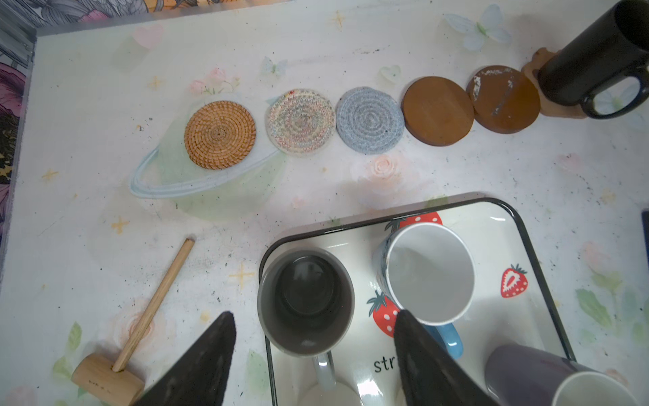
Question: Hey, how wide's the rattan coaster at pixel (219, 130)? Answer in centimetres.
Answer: 10.7 cm

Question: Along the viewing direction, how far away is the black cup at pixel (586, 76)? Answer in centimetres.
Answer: 31.4 cm

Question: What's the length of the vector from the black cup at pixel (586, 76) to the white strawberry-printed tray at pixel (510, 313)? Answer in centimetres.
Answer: 32.0 cm

